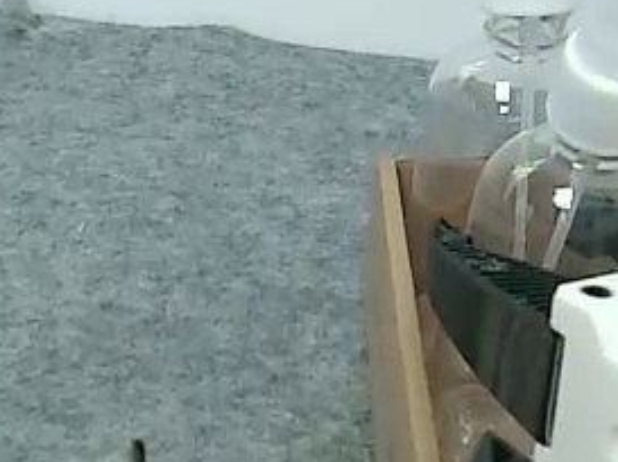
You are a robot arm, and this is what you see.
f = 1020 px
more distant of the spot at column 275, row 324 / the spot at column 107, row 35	the spot at column 107, row 35
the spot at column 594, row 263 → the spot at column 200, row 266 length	140 mm
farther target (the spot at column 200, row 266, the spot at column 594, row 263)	the spot at column 200, row 266
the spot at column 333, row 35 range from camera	489 mm
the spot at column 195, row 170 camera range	383 mm
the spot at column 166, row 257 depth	342 mm
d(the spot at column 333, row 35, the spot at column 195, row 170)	137 mm
